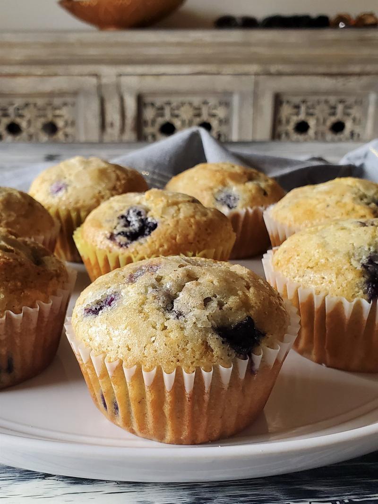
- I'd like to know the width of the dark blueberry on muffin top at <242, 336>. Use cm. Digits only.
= 1.3
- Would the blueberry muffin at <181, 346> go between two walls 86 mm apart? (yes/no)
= yes
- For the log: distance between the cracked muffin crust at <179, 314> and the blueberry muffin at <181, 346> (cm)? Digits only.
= 1.2
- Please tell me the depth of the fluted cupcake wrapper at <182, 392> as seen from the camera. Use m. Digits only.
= 0.241
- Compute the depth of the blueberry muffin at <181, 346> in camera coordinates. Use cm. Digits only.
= 23.7
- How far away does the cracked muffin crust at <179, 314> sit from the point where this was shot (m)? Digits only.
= 0.245
